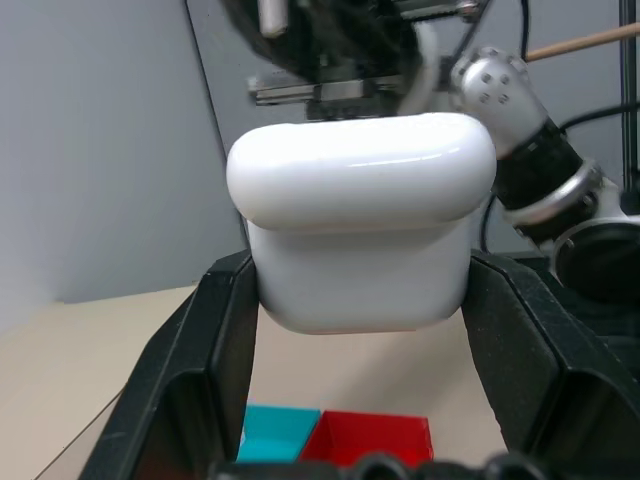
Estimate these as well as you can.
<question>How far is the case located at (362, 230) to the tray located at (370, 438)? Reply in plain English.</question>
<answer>~233 millimeters</answer>
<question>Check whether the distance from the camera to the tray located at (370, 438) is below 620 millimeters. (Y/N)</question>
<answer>Y</answer>
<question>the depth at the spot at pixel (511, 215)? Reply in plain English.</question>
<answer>289 millimeters, roughly.</answer>
